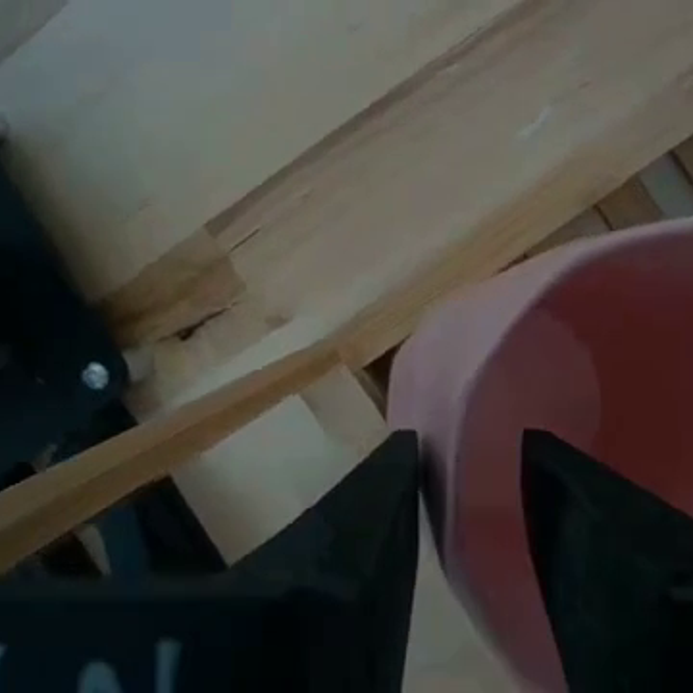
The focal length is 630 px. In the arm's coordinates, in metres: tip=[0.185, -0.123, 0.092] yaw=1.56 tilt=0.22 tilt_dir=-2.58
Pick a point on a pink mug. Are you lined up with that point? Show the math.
Pink mug: at (668, 424)
Where the gripper would land: (477, 461)
Offset right in the picture ≈ 0.044 m
Offset up in the picture ≈ -0.005 m (measured parallel to the ground, though from here the point appears above the landing spot)
Picture right, in the arm's axes = (cos(yaw), sin(yaw)) = (cos(1.56), sin(1.56)) = (0.011, 1.000)
Picture up, in the arm's axes = (-sin(yaw), cos(yaw)) = (-1.000, 0.011)
Move = offset right · picture right + offset up · picture up = 0.044 · (0.011, 1.000) + (-0.005) · (-1.000, 0.011) = (0.005, 0.044) m
Target = tip + move = (0.185, -0.123) + (0.005, 0.044) = (0.190, -0.079) m
Distance to move = √(0.005² + 0.044²) = 0.044 m
Lined up (within 0.02 m)? 0.044 ≥ 0.02, so no
